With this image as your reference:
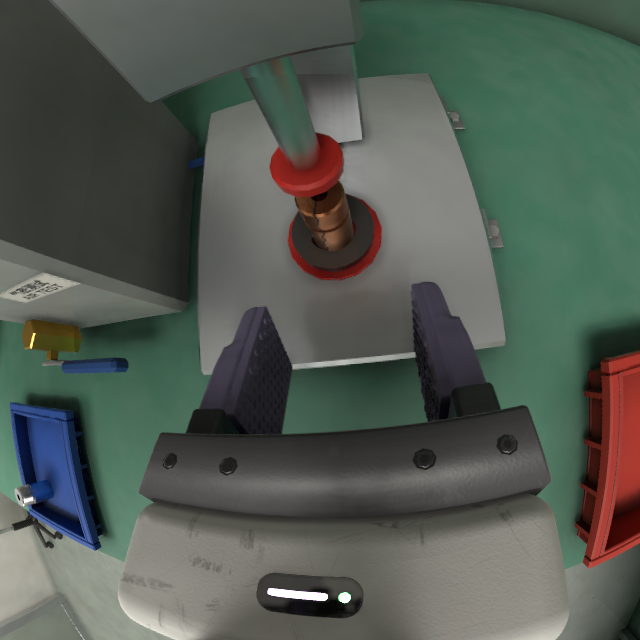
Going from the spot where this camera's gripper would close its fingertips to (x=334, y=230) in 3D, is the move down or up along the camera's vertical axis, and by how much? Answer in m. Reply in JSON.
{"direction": "up", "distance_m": 0.050}

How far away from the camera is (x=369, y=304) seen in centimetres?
18.2

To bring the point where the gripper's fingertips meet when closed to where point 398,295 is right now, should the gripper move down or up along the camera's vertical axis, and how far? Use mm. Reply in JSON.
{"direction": "up", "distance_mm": 19}

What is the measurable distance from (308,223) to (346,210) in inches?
0.80

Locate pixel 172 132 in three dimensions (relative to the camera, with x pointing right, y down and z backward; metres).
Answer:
(-0.122, -0.156, -0.208)

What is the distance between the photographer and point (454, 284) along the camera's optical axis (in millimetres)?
174

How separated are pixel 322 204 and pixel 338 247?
0.044 metres

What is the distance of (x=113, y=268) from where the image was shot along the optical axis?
5.92 inches

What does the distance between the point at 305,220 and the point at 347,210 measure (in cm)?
2.2

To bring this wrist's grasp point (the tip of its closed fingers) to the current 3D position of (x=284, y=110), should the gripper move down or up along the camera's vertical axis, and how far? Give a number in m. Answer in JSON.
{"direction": "up", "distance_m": 0.065}

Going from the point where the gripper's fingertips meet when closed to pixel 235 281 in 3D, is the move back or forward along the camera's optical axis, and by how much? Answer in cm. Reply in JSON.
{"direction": "forward", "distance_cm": 6.9}

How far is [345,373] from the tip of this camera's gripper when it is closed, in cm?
8.2

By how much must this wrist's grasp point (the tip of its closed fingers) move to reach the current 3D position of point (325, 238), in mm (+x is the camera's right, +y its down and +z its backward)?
(-8, -48, -35)

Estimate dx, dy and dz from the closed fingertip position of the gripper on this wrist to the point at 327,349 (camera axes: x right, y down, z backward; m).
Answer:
(-0.006, 0.013, -0.053)

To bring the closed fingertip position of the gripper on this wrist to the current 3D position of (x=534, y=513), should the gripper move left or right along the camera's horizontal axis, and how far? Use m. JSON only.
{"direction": "right", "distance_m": 0.028}

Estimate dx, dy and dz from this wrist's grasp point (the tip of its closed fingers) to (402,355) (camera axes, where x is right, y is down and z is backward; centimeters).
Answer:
(3.7, 1.6, -4.5)

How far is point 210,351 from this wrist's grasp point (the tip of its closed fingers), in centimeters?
10.8

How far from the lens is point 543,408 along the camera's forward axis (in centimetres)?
17.7

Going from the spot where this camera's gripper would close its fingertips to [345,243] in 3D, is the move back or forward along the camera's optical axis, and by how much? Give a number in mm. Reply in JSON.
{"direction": "forward", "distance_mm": 49}

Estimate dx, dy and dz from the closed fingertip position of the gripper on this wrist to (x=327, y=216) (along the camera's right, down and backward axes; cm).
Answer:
(-0.7, -5.2, -0.9)
